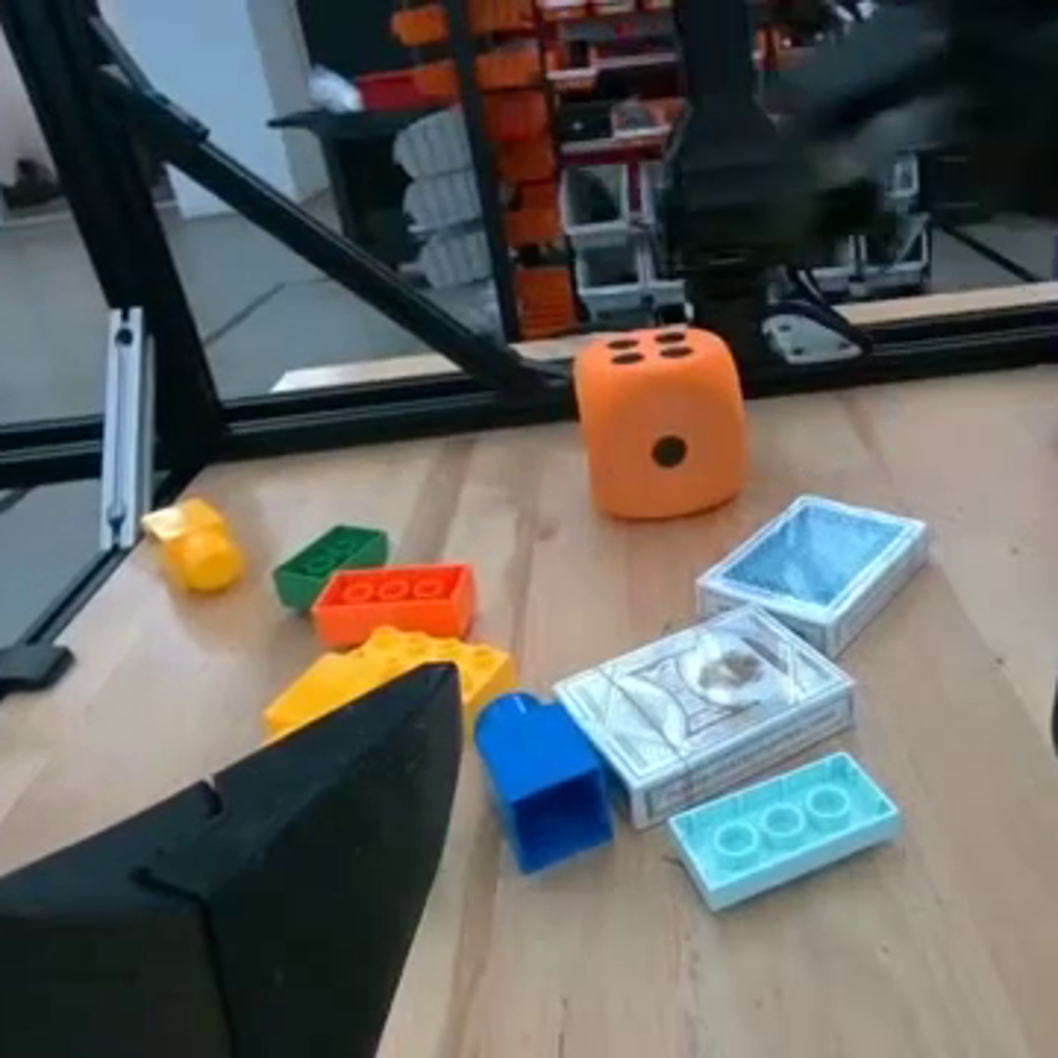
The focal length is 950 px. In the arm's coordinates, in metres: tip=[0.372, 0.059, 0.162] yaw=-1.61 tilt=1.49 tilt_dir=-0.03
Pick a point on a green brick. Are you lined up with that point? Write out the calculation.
Green brick: pixel (351, 548)
Where the gripper would land if it went straight down: below the picture
Error right in the picture ≈ -0.180 m
Error up in the picture ≈ 0.317 m
Picture right, in the arm's axes = (cos(yaw), sin(yaw)) = (cos(-1.61), sin(-1.61)) = (-0.039, -0.999)
Picture up, in the arm's axes = (-sin(yaw), cos(yaw)) = (0.999, -0.039)
Move = error right × picture right + error up × picture up = -0.180 × (-0.039, -0.999) + 0.317 × (0.999, -0.039) = (0.324, 0.167) m
New position = tip + move = (0.372, 0.059) + (0.324, 0.167) = (0.696, 0.226) m
Distance to move = √(0.324² + 0.167²) = 0.365 m
Lined up (within 0.02 m)? 0.365 ≥ 0.02, so no
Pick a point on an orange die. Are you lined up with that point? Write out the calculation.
Orange die: pixel (656, 377)
Where the gripper would land if it went straight down: below the picture
Error right in the picture ≈ -0.025 m
Error up in the picture ≈ 0.349 m
Picture right, in the arm's axes = (cos(yaw), sin(yaw)) = (cos(-1.61), sin(-1.61)) = (-0.039, -0.999)
Picture up, in the arm's axes = (-sin(yaw), cos(yaw)) = (0.999, -0.039)
Move = error right × picture right + error up × picture up = -0.025 × (-0.039, -0.999) + 0.349 × (0.999, -0.039) = (0.350, 0.011) m
New position = tip + move = (0.372, 0.059) + (0.350, 0.011) = (0.722, 0.070) m
Distance to move = √(0.350² + 0.011²) = 0.350 m
Lined up (within 0.02 m)? 0.350 ≥ 0.02, so no
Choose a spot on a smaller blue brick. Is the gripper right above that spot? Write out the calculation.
Smaller blue brick: pixel (533, 745)
Where the gripper would land if it went straight down: below the picture
Error right in the picture ≈ -0.070 m
Error up in the picture ≈ 0.156 m
Picture right, in the arm's axes = (cos(yaw), sin(yaw)) = (cos(-1.61), sin(-1.61)) = (-0.039, -0.999)
Picture up, in the arm's axes = (-sin(yaw), cos(yaw)) = (0.999, -0.039)
Move = error right × picture right + error up × picture up = -0.070 × (-0.039, -0.999) + 0.156 × (0.999, -0.039) = (0.159, 0.064) m
New position = tip + move = (0.372, 0.059) + (0.159, 0.064) = (0.531, 0.123) m
Distance to move = √(0.159² + 0.064²) = 0.171 m
Lined up (within 0.02 m)? 0.171 ≥ 0.02, so no
